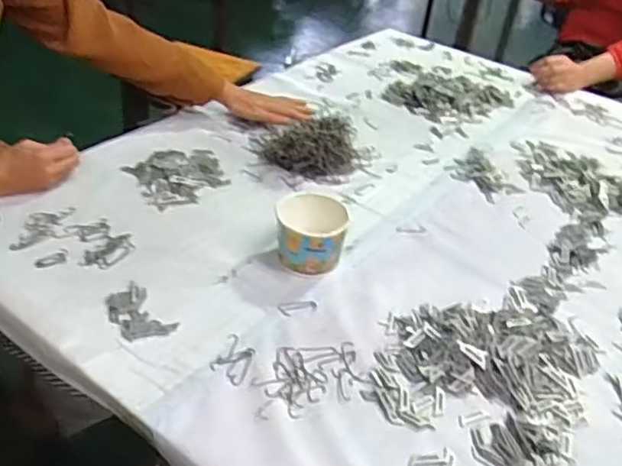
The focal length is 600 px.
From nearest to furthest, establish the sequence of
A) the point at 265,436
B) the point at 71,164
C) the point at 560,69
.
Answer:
the point at 265,436 < the point at 71,164 < the point at 560,69

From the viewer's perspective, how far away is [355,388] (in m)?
0.628

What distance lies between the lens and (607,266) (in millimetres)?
833

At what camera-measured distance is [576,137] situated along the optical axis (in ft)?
3.771

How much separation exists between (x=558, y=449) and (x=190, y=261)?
1.524 ft

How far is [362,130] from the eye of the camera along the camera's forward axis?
3.628 feet

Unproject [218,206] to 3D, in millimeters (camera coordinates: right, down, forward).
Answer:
(-133, -38, 861)

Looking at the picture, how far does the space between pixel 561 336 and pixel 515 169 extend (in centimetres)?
42.4

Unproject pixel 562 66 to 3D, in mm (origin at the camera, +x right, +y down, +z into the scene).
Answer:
(543, -358, 1295)

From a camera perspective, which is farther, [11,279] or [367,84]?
[367,84]

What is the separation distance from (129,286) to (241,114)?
45.3cm

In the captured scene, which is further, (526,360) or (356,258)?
(356,258)

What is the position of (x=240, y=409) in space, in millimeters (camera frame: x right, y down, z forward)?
(-69, 174, 590)

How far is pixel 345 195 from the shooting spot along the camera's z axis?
3.058ft

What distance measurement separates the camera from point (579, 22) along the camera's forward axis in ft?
4.765

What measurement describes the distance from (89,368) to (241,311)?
0.176 m

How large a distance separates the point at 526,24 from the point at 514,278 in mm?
1535

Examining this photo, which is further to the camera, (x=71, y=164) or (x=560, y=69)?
(x=560, y=69)

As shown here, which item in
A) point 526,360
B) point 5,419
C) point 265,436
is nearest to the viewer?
point 265,436

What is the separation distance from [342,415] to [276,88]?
794mm

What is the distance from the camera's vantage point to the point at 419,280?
779mm

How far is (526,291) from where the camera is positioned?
769mm

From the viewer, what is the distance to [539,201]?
3.150ft
